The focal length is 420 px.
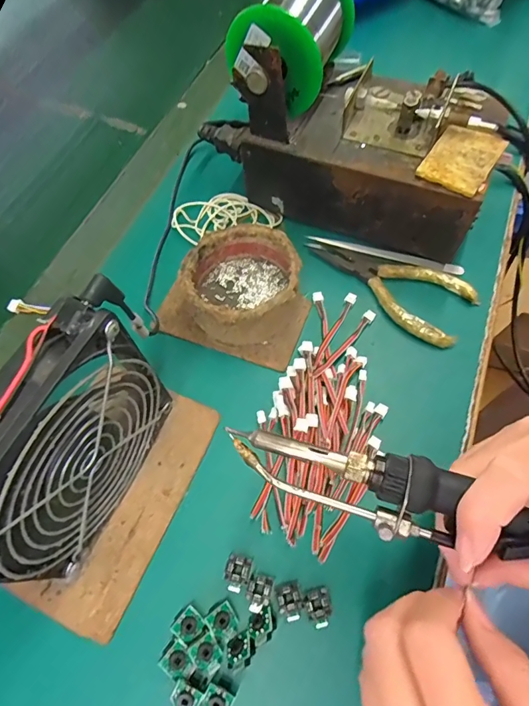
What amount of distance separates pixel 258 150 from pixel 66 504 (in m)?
0.267

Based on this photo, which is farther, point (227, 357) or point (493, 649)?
point (227, 357)

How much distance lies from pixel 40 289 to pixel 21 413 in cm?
21.5

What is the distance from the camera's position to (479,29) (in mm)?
502

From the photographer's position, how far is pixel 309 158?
301 millimetres

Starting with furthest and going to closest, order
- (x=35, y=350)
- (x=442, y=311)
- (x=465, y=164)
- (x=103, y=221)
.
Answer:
(x=103, y=221), (x=442, y=311), (x=465, y=164), (x=35, y=350)

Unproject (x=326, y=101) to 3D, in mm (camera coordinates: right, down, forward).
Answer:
(48, -191, 318)

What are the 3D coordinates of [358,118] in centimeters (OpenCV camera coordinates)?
(7.2, -18.0, 32.1)

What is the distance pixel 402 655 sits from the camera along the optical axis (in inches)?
6.28

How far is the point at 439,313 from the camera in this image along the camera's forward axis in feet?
1.052

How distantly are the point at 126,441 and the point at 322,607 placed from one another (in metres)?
0.143

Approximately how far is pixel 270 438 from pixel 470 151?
0.245m

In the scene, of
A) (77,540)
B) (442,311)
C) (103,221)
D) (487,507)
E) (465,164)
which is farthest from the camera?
(103,221)

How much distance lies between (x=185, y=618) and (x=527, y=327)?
691 millimetres

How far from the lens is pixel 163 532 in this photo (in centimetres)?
25.5

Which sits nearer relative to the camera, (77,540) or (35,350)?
(35,350)

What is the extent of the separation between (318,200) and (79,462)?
0.827 feet

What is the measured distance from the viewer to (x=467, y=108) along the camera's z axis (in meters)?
0.293

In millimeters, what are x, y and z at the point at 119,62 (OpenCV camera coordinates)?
(-247, -495, 716)

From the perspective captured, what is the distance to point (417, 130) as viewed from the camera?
304 mm

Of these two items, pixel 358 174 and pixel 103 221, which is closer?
pixel 358 174

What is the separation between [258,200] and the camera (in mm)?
360

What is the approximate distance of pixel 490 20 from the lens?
1.582 feet
